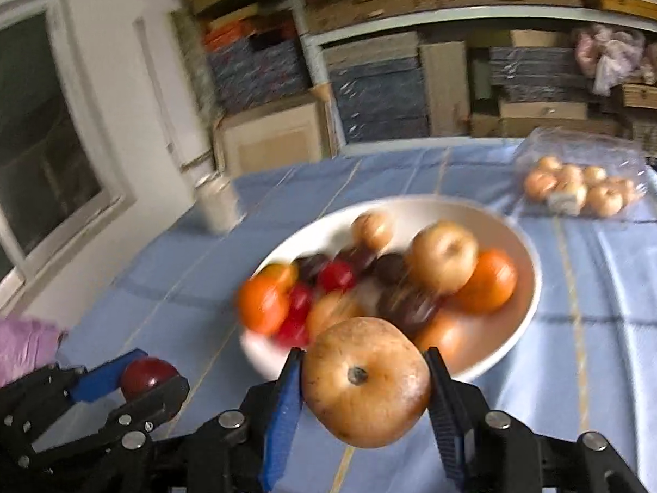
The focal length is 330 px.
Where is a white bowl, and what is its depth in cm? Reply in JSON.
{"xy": [493, 334], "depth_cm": 22.4}
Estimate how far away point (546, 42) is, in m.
0.91
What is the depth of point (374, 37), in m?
1.09
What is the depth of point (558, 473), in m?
0.06
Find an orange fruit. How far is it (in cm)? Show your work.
Position in the image: (490, 285)
Opposite edges: (471, 313), (506, 255)
Size in the image = √((506 - 471)² + (313 - 255)²) = 68 px
Physical size ≈ 5.1 cm
Distance = focal length · physical size / size in the image = 330 · 5.1 / 68 = 24.7 cm
